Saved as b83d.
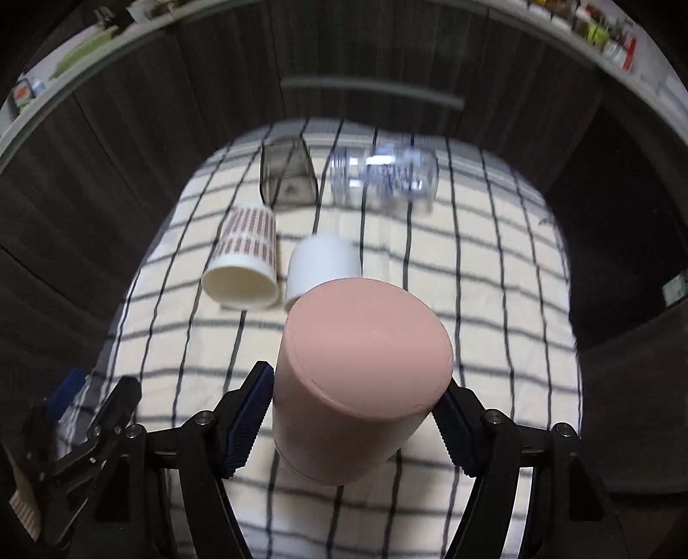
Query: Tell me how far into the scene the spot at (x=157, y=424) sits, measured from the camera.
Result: 20.2 cm
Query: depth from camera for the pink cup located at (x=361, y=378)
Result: 7.4 cm
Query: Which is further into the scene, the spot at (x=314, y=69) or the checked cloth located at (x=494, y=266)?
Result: the spot at (x=314, y=69)
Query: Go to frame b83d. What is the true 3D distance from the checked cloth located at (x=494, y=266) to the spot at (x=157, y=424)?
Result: 42.3 cm
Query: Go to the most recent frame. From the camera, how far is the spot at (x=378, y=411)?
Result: 6.9 cm
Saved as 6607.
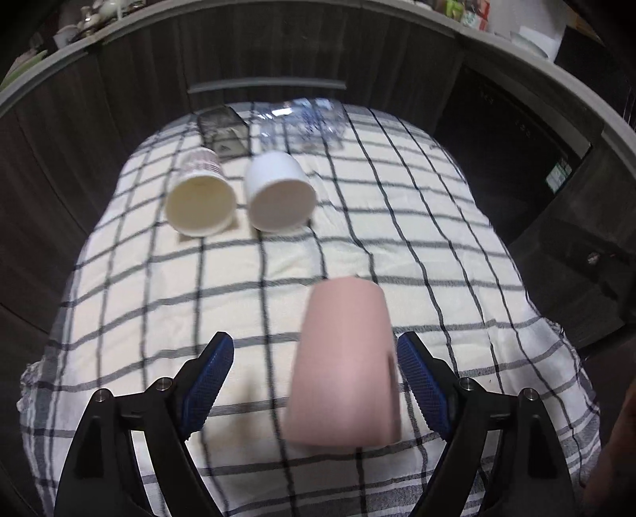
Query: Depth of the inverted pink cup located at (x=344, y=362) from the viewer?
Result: 12.4 cm
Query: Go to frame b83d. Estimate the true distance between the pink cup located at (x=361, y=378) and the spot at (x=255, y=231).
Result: 20.1 cm
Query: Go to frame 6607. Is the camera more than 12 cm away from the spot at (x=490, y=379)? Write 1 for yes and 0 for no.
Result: 1
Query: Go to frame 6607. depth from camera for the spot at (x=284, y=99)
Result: 74.4 cm
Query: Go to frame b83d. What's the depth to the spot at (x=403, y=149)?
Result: 26.3 cm
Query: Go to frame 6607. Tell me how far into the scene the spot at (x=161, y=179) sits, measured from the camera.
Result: 27.8 cm
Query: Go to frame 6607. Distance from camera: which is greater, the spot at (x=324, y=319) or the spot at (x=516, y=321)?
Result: the spot at (x=516, y=321)
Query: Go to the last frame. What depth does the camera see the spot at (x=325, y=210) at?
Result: 27.3 cm
